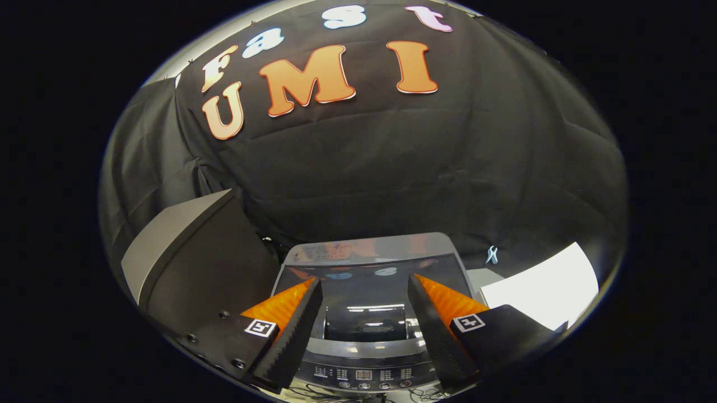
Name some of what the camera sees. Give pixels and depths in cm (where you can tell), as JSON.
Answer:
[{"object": "washing machine", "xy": [367, 313]}, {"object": "flat sheet", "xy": [540, 291]}, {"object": "cloth wall", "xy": [391, 167], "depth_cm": 77.3}, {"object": "slanted box", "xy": [190, 263]}]

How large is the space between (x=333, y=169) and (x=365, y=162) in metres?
0.151

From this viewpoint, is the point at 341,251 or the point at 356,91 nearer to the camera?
the point at 341,251

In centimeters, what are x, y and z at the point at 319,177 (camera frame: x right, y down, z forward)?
(-20.6, -14.7, 82.3)

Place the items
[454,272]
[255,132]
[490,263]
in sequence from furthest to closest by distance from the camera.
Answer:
[490,263] → [255,132] → [454,272]

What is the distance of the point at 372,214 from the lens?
91.7 centimetres

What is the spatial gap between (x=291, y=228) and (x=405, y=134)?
2.881 ft

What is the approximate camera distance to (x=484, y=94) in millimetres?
517

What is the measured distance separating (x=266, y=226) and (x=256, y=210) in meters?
0.153

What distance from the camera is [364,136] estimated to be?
2.309 ft

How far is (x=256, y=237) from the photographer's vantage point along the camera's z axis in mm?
342

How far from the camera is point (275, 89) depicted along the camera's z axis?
55.4cm

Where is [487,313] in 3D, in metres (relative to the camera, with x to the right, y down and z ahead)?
(0.069, 0.070, 0.063)

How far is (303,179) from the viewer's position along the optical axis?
2.737 feet

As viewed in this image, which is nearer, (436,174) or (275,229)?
(436,174)

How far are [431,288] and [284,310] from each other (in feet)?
0.353

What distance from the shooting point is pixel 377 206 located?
35.00 inches

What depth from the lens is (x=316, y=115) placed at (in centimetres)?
64.8
